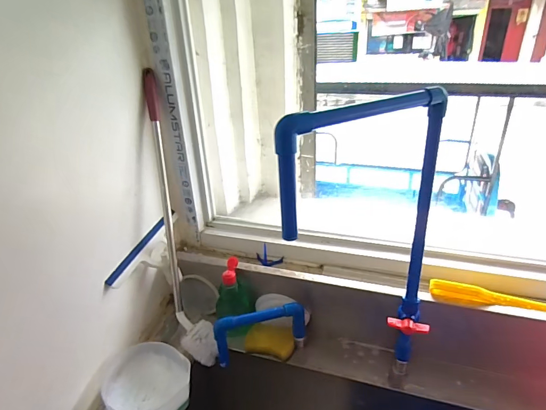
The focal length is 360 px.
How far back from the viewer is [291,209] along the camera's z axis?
421 mm

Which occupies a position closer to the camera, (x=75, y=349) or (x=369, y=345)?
(x=75, y=349)

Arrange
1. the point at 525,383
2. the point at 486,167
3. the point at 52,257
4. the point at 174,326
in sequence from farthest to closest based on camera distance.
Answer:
the point at 486,167, the point at 174,326, the point at 525,383, the point at 52,257

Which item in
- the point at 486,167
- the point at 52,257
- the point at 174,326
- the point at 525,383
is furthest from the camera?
the point at 486,167

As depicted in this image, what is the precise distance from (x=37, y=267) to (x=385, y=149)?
2.26 meters

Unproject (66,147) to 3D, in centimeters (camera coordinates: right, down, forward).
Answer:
(-32.3, -8.9, 56.6)

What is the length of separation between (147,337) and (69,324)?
212mm

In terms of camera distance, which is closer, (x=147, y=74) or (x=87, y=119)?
(x=87, y=119)

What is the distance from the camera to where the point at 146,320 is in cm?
78.3

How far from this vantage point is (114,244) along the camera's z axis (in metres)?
0.67

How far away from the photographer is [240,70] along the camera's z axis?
925 mm

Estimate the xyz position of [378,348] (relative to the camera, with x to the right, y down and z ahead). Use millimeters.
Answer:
(214, 290, 733)

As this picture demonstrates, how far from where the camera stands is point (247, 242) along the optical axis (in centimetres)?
85.5

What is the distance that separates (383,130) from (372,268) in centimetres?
185.6

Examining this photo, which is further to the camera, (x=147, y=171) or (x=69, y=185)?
(x=147, y=171)

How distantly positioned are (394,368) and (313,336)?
0.559 feet

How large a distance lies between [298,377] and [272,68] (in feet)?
2.90

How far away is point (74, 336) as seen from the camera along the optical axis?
0.59 m

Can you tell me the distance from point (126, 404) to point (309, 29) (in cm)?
98.0

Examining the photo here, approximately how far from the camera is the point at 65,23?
519mm

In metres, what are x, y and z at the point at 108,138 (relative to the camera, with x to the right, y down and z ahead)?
(-0.291, -0.117, 0.641)

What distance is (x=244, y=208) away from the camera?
3.494 feet

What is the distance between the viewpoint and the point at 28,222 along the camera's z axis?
0.53 m
